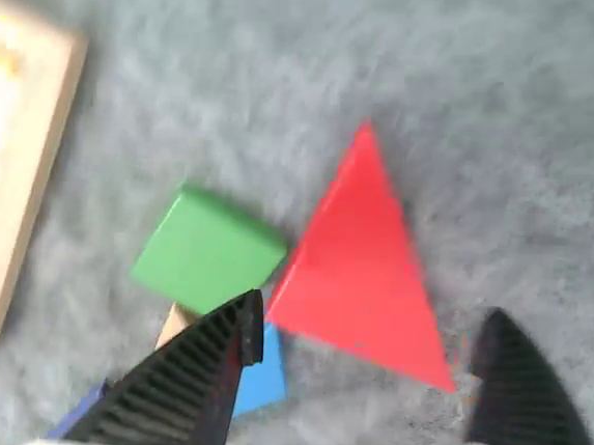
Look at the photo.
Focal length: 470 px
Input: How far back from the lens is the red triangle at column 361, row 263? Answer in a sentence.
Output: Looking through the camera, the red triangle at column 361, row 263 is about 13.6 centimetres away.
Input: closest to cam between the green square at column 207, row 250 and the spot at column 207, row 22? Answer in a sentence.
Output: Of the two, the green square at column 207, row 250 and the spot at column 207, row 22, the one nearest the camera is the spot at column 207, row 22.
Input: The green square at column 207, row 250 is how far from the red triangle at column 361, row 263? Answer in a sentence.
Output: distance from the red triangle at column 361, row 263 to the green square at column 207, row 250 is roughly 4.5 centimetres
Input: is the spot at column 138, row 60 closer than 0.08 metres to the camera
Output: no
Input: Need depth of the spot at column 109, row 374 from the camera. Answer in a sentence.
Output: The spot at column 109, row 374 lies at roughly 17.0 centimetres from the camera.
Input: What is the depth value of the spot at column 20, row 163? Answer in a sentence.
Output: Along the camera's viewing axis, the spot at column 20, row 163 is 12.6 centimetres out.
